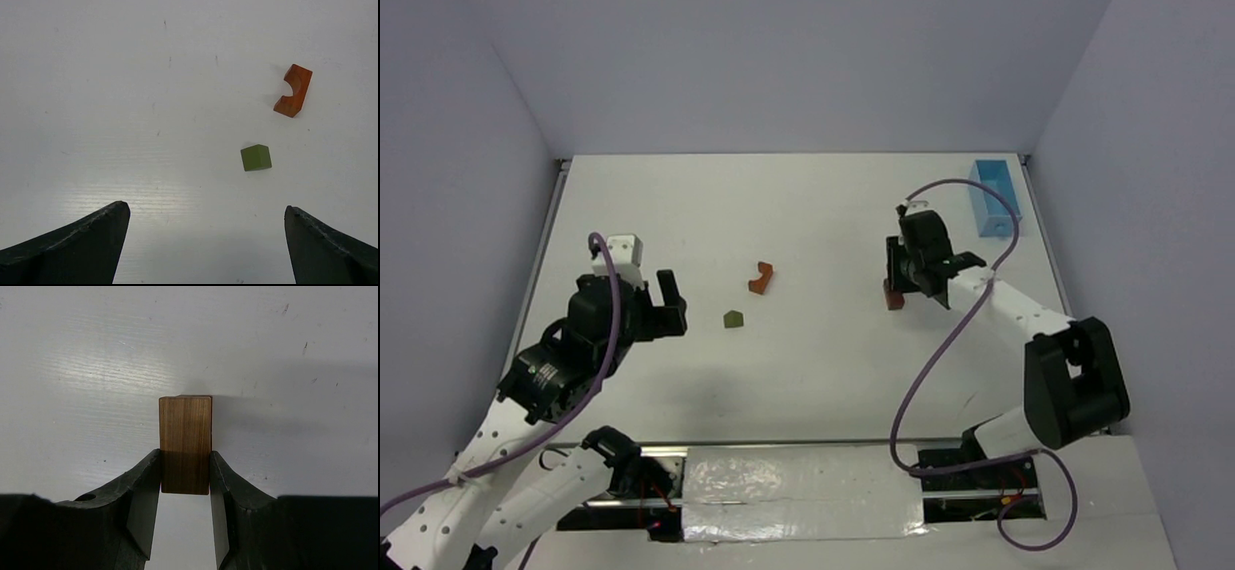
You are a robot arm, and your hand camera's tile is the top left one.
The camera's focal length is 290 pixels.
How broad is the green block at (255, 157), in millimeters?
36 millimetres

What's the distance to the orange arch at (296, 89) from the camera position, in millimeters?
393 millimetres

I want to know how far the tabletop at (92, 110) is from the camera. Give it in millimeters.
364 millimetres

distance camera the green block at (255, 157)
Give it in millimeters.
369 millimetres

